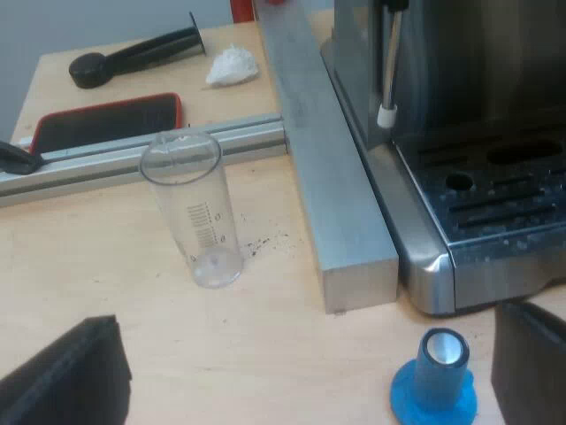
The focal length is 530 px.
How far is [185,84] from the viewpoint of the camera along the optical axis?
23.96 inches

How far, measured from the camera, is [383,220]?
1.203 feet

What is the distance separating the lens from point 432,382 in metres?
0.288

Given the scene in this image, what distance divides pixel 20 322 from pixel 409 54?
0.340m

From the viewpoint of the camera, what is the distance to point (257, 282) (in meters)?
0.406

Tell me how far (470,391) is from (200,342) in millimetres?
179

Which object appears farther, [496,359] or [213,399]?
[213,399]

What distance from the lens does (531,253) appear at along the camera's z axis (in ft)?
1.104

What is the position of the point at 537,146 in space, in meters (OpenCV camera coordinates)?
(0.181, -0.058, 0.397)

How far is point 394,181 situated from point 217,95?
0.274 metres

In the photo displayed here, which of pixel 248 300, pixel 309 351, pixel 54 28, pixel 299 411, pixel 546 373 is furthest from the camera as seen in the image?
pixel 54 28

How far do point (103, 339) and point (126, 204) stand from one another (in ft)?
1.281

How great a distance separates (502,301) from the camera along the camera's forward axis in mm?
360

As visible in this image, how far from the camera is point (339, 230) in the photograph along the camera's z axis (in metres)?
0.365

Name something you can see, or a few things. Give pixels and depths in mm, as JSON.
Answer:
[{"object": "machine", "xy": [469, 133], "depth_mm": 412}, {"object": "metal bar", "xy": [327, 168], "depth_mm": 410}]

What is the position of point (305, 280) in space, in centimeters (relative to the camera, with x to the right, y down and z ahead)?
(1.1, 4.1, 40.3)

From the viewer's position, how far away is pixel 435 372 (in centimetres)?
28.0

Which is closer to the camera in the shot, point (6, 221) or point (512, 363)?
point (512, 363)
